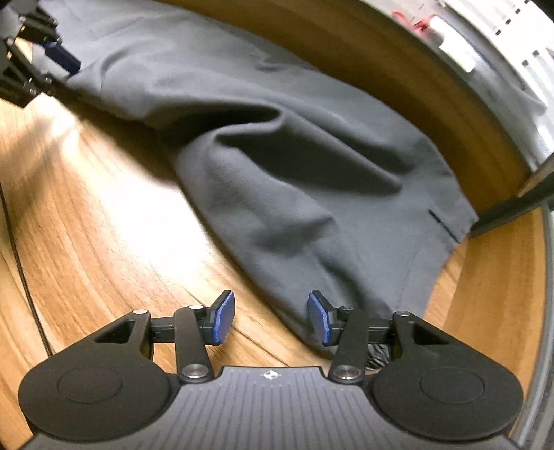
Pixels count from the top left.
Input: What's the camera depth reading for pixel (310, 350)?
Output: roughly 170 millimeters
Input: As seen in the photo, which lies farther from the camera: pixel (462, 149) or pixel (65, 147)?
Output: pixel (462, 149)
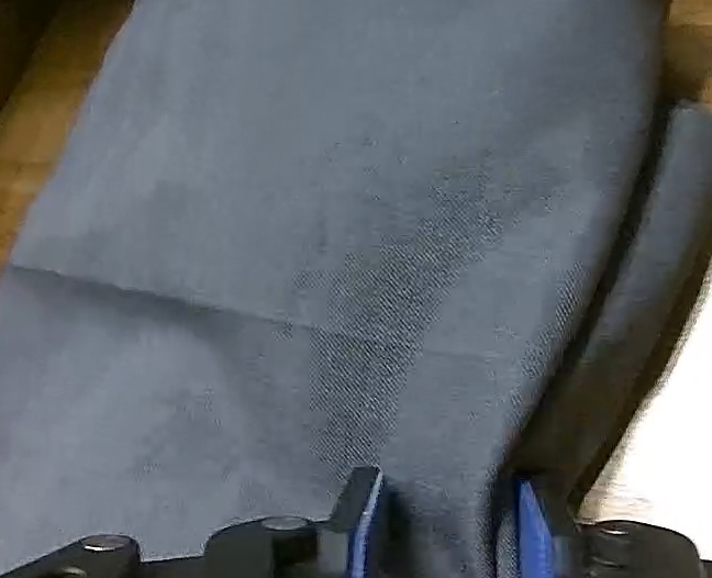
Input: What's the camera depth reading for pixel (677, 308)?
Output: roughly 183 millimeters
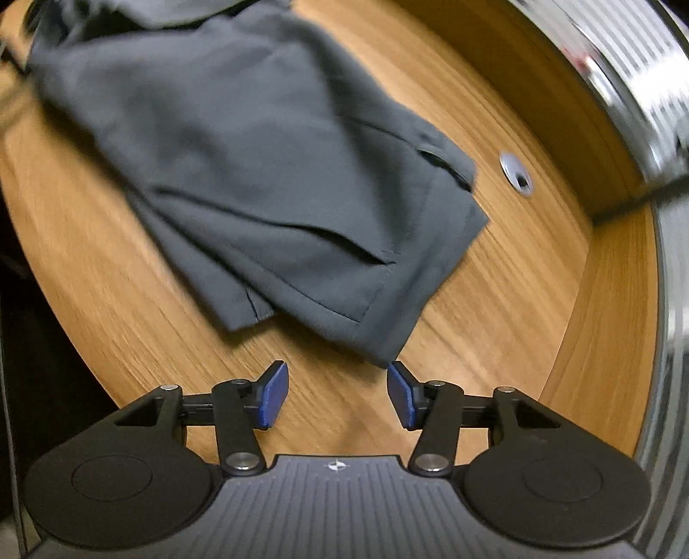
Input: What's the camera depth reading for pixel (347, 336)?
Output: roughly 199 millimeters
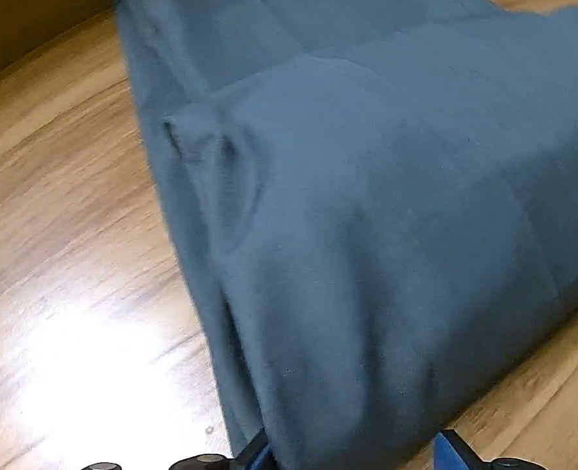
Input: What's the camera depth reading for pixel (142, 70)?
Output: roughly 264 millimeters
